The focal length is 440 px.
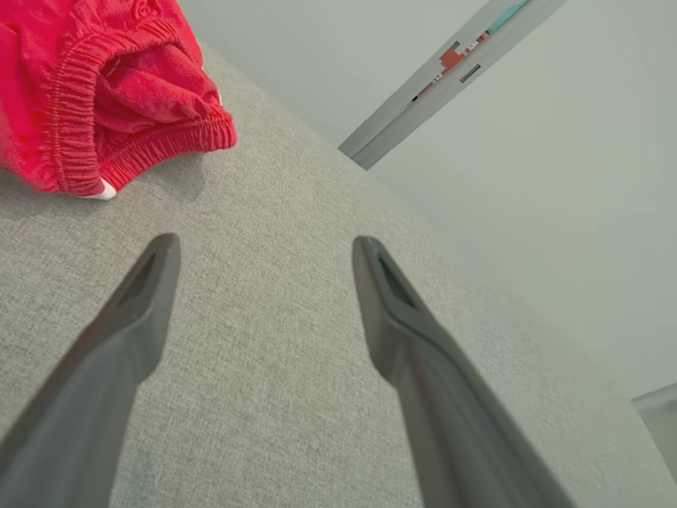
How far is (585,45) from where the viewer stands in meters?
0.688

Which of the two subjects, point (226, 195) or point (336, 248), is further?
point (336, 248)

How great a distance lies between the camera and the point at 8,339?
0.144 meters

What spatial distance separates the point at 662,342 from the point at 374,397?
109.0cm

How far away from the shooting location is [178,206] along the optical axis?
23.6 centimetres

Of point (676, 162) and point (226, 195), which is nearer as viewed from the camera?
point (226, 195)

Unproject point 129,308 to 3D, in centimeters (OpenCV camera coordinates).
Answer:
(-3.9, 1.0, 7.7)

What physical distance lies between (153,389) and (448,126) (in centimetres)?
70.3

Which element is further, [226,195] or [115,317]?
[226,195]

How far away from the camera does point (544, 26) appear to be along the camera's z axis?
2.191ft

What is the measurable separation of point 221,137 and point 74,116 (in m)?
0.075

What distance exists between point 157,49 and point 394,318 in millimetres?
185

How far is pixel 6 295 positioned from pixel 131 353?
4.73 inches

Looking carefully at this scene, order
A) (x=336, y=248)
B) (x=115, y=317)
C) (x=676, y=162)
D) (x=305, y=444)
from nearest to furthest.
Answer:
(x=115, y=317) < (x=305, y=444) < (x=336, y=248) < (x=676, y=162)

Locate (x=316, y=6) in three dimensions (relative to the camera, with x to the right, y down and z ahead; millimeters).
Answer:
(-31, -371, 636)

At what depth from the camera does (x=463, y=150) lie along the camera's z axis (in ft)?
2.621

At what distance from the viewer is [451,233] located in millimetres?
916

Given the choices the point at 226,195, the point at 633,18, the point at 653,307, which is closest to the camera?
the point at 226,195

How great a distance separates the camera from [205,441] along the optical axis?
0.183 meters

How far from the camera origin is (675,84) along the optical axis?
727 mm

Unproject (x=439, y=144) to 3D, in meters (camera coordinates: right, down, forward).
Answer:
(0.171, -0.191, 0.792)

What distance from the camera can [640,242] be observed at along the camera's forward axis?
92.5cm

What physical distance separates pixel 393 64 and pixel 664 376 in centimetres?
102.2
